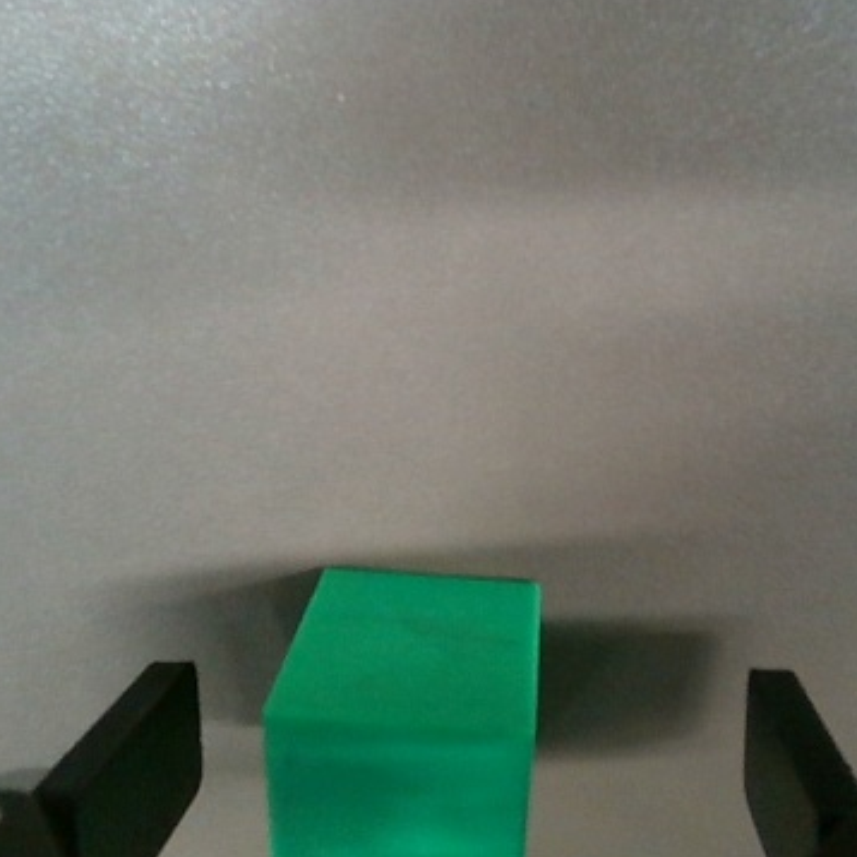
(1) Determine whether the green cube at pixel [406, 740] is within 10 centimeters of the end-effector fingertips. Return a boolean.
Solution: True
